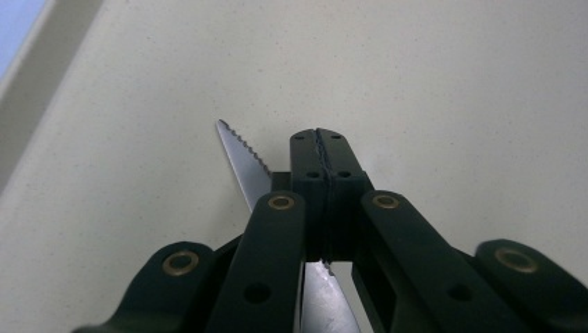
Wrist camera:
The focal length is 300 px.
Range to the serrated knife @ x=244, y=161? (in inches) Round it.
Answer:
5 inches
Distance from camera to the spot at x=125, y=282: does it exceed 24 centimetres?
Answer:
Nope
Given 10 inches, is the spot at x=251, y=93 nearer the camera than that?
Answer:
Yep
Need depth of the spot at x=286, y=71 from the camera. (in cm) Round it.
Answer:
12 centimetres
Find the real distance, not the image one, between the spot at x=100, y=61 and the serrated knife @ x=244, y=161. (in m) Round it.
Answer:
0.07 metres
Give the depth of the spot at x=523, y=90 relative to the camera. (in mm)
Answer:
141 millimetres
